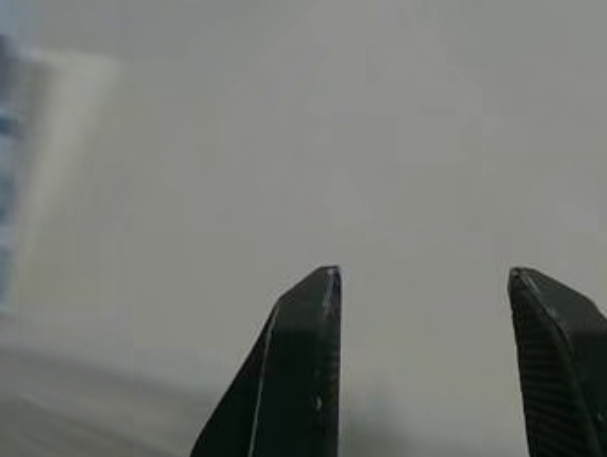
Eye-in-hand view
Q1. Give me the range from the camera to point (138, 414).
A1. About 11.5 inches.

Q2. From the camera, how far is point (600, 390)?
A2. Close to 3.0 inches.

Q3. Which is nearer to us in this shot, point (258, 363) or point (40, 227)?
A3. Going with point (258, 363).

